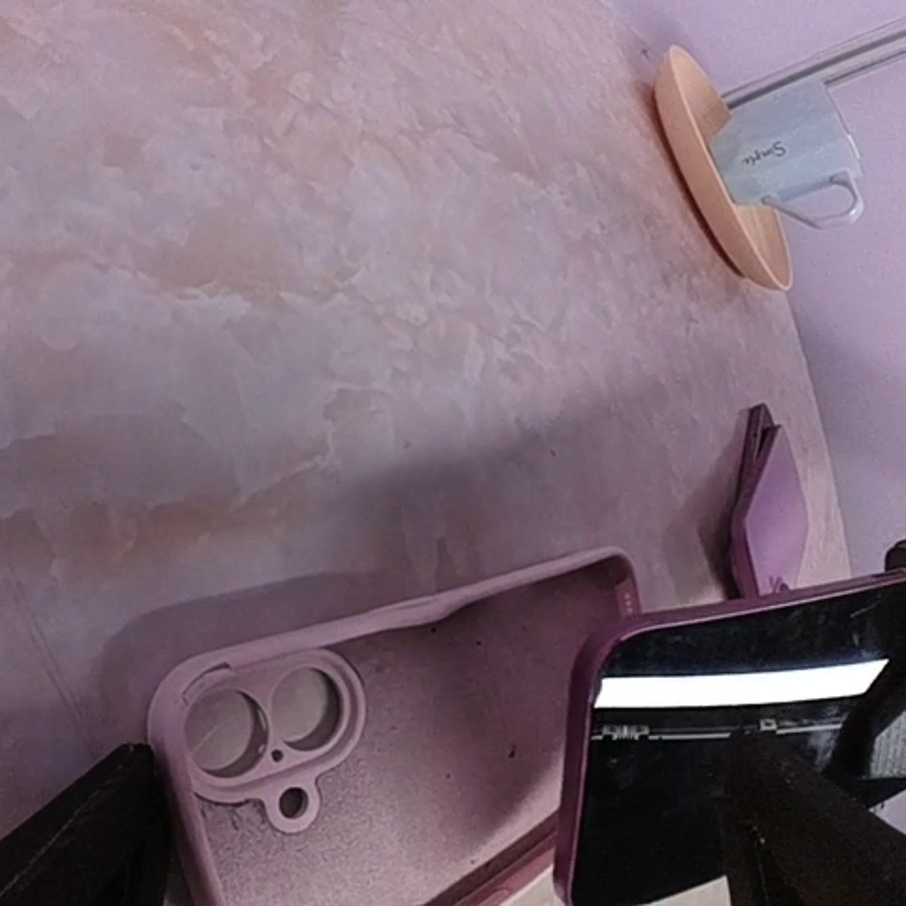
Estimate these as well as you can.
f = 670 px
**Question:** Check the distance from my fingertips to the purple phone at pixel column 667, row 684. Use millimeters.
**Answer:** 50 millimeters from the fingertips.

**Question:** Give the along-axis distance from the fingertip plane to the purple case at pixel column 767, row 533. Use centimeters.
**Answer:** 18 centimeters from the fingertips.

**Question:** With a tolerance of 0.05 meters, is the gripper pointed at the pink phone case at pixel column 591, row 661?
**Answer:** Yep.

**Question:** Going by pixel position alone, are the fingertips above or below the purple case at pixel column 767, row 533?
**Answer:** In the photo, the fingertips are below the purple case at pixel column 767, row 533.

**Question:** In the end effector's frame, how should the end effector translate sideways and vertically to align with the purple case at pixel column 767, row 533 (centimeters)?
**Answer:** It's 16 centimeters to the right and 8 centimeters down.

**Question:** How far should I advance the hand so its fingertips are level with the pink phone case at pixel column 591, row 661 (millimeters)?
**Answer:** 25 millimeters.

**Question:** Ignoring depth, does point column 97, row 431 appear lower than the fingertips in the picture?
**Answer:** Nope.

